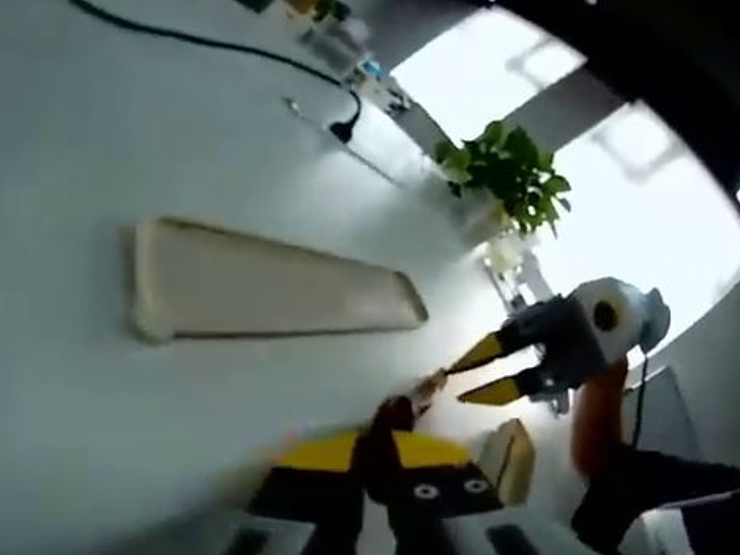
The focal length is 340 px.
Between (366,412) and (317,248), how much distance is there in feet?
0.375

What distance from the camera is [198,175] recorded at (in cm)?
17.4

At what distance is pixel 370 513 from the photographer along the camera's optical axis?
13.0 cm

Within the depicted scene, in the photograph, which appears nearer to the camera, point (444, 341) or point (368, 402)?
point (368, 402)

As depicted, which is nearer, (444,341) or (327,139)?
(444,341)

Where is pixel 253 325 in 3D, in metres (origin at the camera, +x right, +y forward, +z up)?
(-0.055, 0.148, -0.022)

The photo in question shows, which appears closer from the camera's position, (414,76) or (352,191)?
(352,191)

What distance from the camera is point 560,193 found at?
2.898ft

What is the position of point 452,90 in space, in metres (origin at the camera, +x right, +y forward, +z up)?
(0.892, 3.168, 2.079)

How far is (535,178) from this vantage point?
899mm

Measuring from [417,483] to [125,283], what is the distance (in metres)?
0.125

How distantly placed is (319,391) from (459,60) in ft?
13.475

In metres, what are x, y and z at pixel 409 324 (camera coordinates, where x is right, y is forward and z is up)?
(0.033, 0.277, -0.039)

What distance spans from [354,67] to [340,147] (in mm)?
2441

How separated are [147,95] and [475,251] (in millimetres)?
845

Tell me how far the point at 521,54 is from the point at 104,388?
400.9cm

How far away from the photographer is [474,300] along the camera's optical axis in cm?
52.7

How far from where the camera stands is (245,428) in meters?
0.114

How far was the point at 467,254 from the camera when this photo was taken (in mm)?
734

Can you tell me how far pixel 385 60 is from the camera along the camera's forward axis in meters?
3.782

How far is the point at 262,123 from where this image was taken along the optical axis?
0.939 feet

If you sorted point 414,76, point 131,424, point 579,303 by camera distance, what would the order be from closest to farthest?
point 131,424 < point 579,303 < point 414,76

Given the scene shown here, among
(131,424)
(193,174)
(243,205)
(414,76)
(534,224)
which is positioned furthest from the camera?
(414,76)
